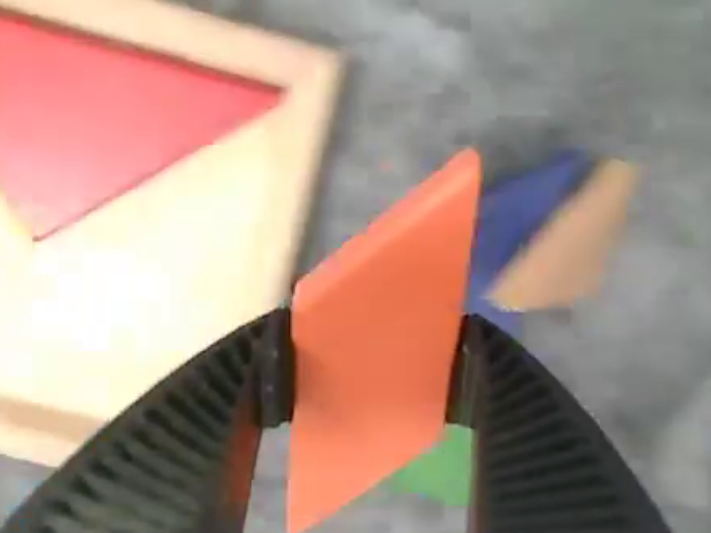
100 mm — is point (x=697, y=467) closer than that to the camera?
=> no
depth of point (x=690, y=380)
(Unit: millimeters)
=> approximately 195 mm
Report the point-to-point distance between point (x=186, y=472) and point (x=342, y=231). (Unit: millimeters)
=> approximately 100 mm
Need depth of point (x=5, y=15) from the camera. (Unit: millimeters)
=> approximately 155 mm
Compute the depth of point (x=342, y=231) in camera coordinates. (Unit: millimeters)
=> approximately 181 mm
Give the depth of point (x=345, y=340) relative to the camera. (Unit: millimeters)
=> approximately 122 mm
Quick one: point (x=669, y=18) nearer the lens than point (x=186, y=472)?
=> no
